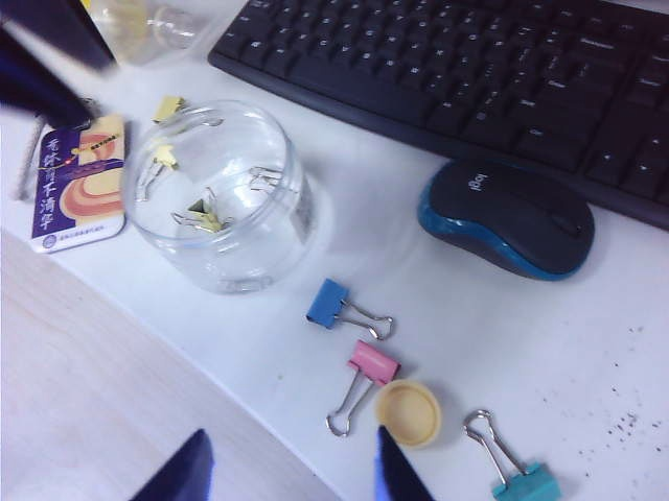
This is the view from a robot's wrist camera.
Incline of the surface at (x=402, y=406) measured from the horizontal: 6°
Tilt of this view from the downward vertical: 30°
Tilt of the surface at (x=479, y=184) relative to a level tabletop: 6°
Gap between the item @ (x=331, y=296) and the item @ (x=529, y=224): 5.1 cm
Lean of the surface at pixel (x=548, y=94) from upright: 85°
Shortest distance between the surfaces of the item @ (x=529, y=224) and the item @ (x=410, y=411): 7.7 cm
